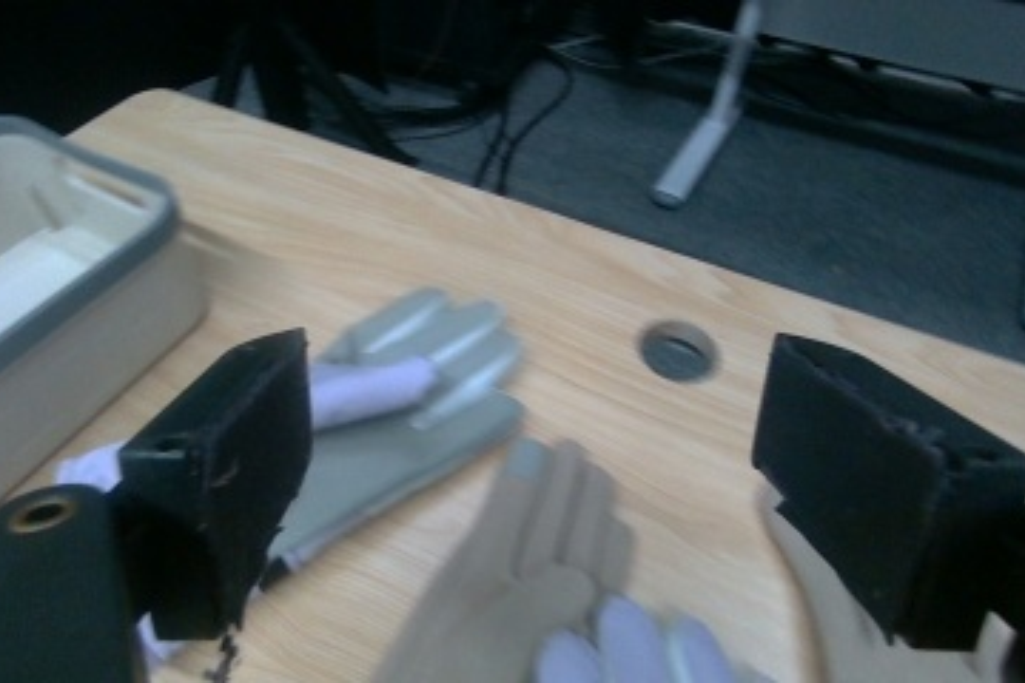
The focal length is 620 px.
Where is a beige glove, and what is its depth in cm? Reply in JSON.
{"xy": [542, 559], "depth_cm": 28.8}
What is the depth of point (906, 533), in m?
0.068
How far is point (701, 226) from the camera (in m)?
1.344
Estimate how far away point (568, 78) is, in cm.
174.1
